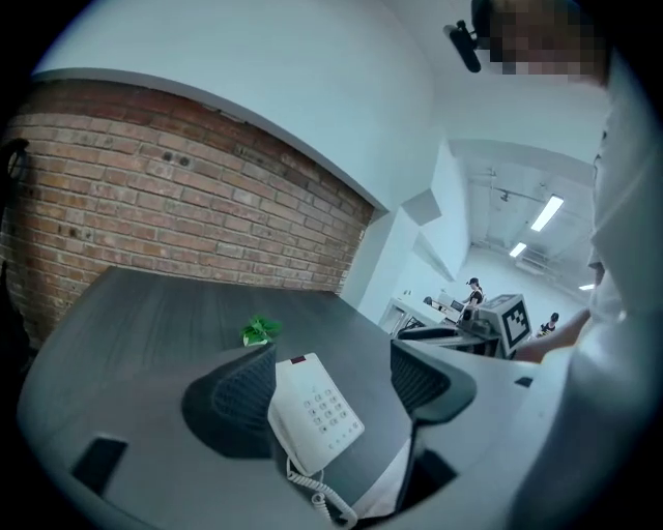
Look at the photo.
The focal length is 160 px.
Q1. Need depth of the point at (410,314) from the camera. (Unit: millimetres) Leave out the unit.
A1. 1517

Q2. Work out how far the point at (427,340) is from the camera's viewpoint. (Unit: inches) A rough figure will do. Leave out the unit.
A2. 7

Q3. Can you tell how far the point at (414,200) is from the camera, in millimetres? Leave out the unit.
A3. 880

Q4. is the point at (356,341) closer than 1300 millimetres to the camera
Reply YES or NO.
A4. YES.

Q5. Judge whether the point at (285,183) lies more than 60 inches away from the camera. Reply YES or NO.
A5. NO.

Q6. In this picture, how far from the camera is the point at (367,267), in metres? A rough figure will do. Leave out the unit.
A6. 1.03

